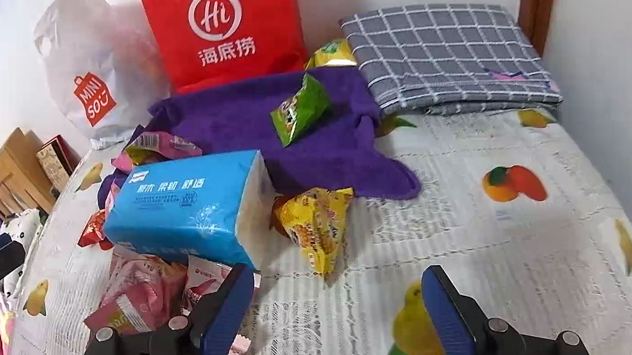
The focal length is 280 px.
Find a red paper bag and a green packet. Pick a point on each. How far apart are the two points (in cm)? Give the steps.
Red paper bag: pixel (220, 6), depth ~ 29.8 cm
Green packet: pixel (297, 113), depth ~ 30.7 cm
Difference in the image plane ~ 21.3 cm
Depth difference = 30.7 - 29.8 = 0.9 cm
Straight-line distance = sqrt(difference in the image plane**2 + depth difference**2) = sqrt(21.3**2 + 0.9**2) = 21.3 cm
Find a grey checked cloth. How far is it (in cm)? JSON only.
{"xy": [432, 58], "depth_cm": 36.6}
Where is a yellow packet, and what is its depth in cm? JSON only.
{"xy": [312, 217], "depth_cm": 18.3}
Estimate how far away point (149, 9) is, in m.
0.274
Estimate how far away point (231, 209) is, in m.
0.187
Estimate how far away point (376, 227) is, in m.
0.234
